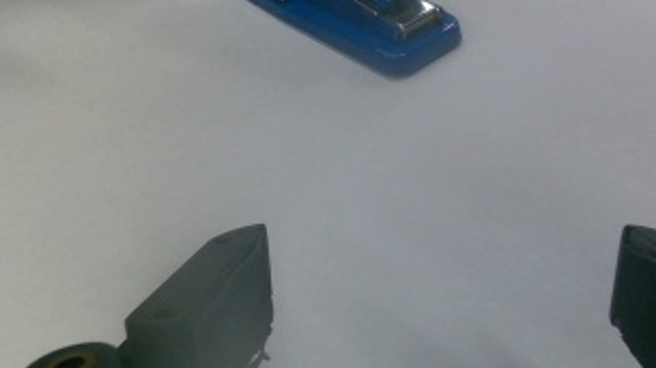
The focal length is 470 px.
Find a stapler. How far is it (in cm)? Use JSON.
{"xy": [360, 7], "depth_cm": 22.5}
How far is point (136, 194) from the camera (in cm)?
18.2
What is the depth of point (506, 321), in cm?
14.2
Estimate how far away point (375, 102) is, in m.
0.209
